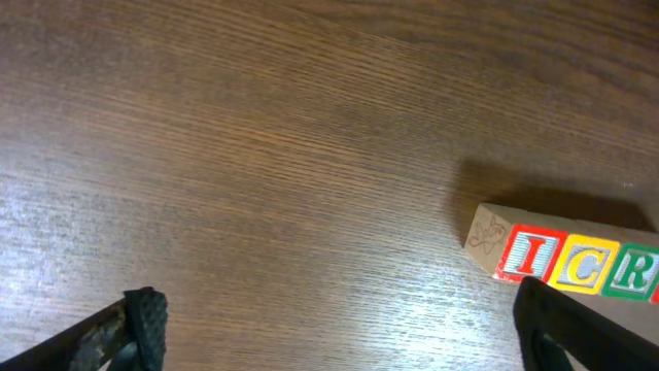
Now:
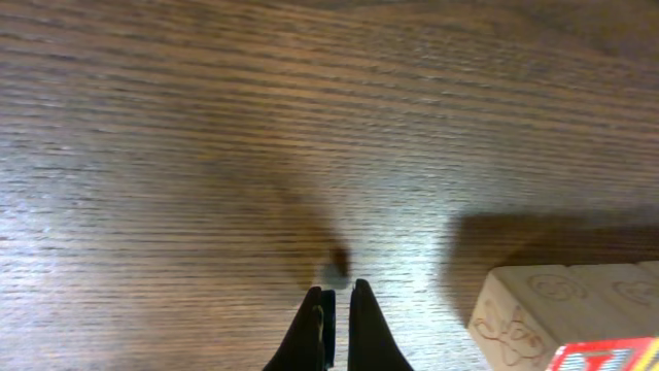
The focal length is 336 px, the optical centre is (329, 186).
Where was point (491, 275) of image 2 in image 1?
[479, 206]
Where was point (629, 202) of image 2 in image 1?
[563, 173]
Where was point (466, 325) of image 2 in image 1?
[464, 245]
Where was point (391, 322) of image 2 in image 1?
[416, 230]
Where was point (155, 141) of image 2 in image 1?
[317, 90]
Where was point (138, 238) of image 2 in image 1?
[293, 141]
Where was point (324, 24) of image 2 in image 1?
[404, 47]
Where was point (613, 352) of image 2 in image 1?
[545, 239]
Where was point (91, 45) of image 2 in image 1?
[304, 42]
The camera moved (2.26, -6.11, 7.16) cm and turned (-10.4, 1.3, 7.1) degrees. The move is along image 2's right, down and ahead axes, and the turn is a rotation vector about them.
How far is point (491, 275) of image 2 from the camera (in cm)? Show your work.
Match in image 1: (479, 206)
Lens distortion: small
With the camera's turn undone = (479, 206) rotated by (10.4, -1.3, -7.1) degrees = (469, 127)
Shift in y = 127 − 275 = -148 px
Pixels from centre = 127 − 186 = -59 px
Depth = (focal length × move down − pixels from centre × move ahead) / shift = (336 × (-6.11) − (-59) × 7.16) / (-148) = (-2052.96 − (-422.44)) / (-148) = -1630.52 / (-148) = 11.0 cm
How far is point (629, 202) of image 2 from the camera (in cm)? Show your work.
Match in image 1: (563, 173)
Lens distortion: small
With the camera's turn undone = (563, 173) rotated by (10.4, -1.3, -7.1) degrees = (552, 82)
Shift in y = 82 − 202 = -120 px
Pixels from centre = 82 − 186 = -104 px
Depth = (focal length × move down − pixels from centre × move ahead) / shift = (336 × (-6.11) − (-104) × 7.16) / (-120) = (-2052.96 − (-744.64)) / (-120) = -1308.32 / (-120) = 10.9 cm
